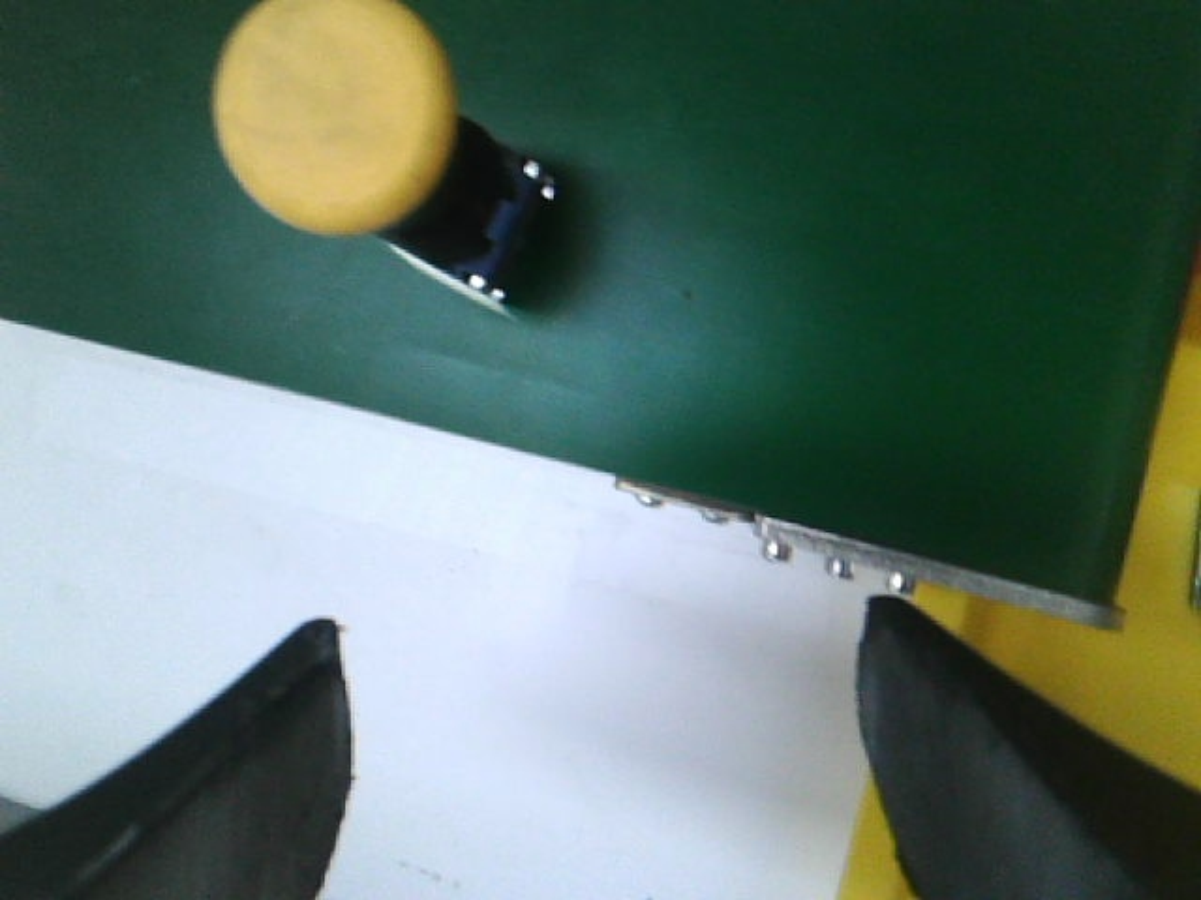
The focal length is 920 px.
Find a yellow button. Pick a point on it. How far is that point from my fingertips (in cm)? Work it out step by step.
Where the fingertips would meet: at (618, 681), depth ≈ 11.7 cm
Yellow button: at (334, 111), depth ≈ 13.8 cm
Forward = object depth − fingertip depth = 13.8 − 11.7 = 2.1 cm
Right of the fingertips ≈ -4.1 cm
Down from the fingertips ≈ -7.9 cm
Straight-line distance = √(forward² + right² + down²) = √(2.1² + (-4.1)² + (-7.9)²) = 9.1 cm
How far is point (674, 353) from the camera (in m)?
0.211
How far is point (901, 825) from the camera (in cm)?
10.4
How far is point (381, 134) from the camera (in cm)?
13.7
